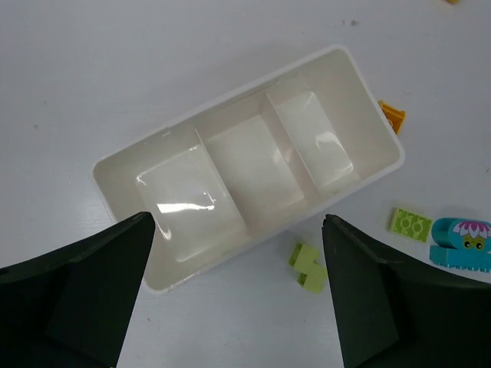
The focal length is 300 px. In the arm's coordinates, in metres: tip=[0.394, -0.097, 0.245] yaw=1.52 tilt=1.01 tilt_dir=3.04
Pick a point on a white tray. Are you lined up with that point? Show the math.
White tray: pixel (259, 159)
Spot straight below the gripper: (226, 222)
Offset right in the picture ≈ 0.041 m
Offset up in the picture ≈ 0.080 m
Picture right, in the arm's axes = (cos(yaw), sin(yaw)) = (cos(1.52), sin(1.52)) = (0.051, 0.999)
Picture up, in the arm's axes = (-sin(yaw), cos(yaw)) = (-0.999, 0.051)
Move = offset right · picture right + offset up · picture up = 0.041 · (0.051, 0.999) + 0.080 · (-0.999, 0.051) = (-0.078, 0.045) m
Goal = tip + move = (0.394, -0.097) + (-0.078, 0.045) = (0.316, -0.052) m
Distance to move = √((-0.078)² + 0.045²) = 0.090 m
Lined up (within 0.02 m)? 0.090 ≥ 0.02, so no
